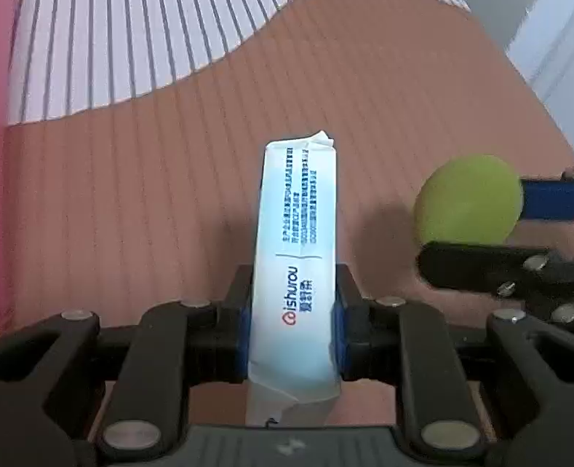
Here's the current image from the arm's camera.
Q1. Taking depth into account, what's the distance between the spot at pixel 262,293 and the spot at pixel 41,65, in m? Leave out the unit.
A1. 0.230

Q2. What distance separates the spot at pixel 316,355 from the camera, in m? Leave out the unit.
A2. 0.123

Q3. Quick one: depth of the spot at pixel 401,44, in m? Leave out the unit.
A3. 0.396

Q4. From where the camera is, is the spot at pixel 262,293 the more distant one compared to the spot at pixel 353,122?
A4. no

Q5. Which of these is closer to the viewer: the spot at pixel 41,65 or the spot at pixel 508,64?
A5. spot at pixel 41,65

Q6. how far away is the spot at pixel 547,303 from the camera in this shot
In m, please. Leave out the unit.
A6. 0.152

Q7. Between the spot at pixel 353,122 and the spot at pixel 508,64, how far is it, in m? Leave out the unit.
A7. 0.214

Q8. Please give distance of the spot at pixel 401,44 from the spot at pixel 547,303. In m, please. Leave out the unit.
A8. 0.297

